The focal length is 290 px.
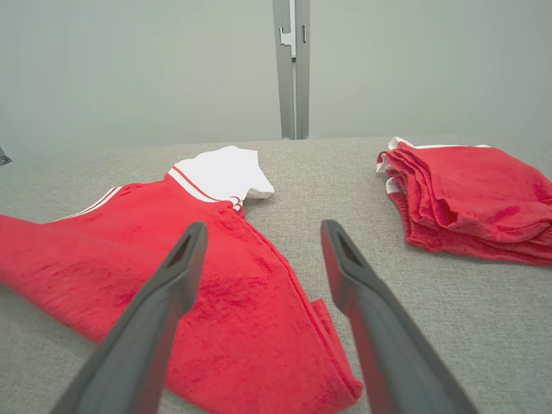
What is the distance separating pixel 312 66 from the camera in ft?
2.260

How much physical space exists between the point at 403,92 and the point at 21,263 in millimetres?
791

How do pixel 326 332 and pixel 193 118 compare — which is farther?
pixel 193 118

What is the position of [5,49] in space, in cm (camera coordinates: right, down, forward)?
(-73.7, -43.3, 68.5)

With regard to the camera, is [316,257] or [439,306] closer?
[439,306]

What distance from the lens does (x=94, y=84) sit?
738 mm

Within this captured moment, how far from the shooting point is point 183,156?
456 millimetres

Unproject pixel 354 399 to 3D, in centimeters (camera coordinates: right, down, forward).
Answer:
(4.8, 11.8, 17.5)

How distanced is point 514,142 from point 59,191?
68.2cm

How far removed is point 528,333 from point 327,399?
0.507 ft

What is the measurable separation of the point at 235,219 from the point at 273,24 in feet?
1.819

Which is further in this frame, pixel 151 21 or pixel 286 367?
pixel 151 21

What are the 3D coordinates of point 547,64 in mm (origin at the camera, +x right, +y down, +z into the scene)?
(608, -318, 647)

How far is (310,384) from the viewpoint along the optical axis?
0.183 m

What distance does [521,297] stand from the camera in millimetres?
229

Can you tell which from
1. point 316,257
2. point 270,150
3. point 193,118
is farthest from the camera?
point 193,118

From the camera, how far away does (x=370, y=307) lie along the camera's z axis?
7.3cm

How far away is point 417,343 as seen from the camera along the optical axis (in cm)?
6.3

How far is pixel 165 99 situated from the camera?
0.755 m

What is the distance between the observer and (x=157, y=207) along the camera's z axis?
321 millimetres

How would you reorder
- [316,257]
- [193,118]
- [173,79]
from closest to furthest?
[316,257] < [173,79] < [193,118]

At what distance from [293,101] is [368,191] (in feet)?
1.585

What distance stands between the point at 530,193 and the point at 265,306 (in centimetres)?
28.4
